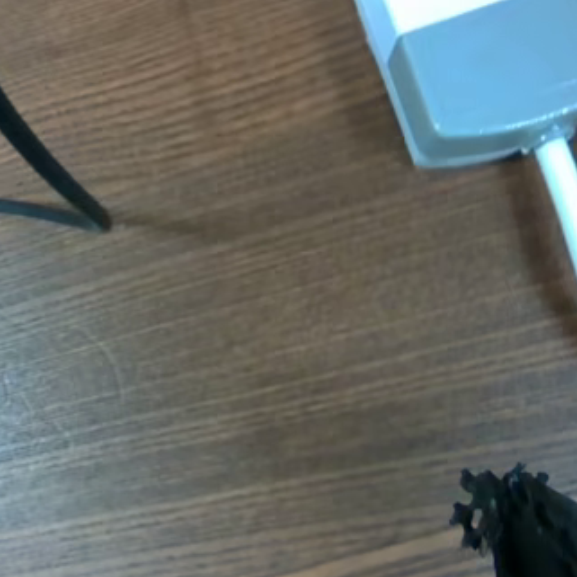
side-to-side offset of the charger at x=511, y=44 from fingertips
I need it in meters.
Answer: Approximately 0.075 m right.
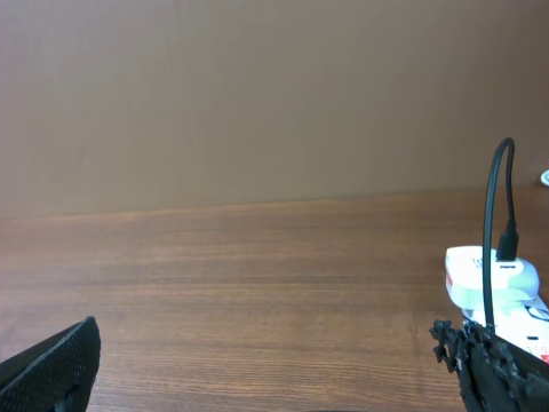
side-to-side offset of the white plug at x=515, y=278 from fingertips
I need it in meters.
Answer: Approximately 0.198 m right.
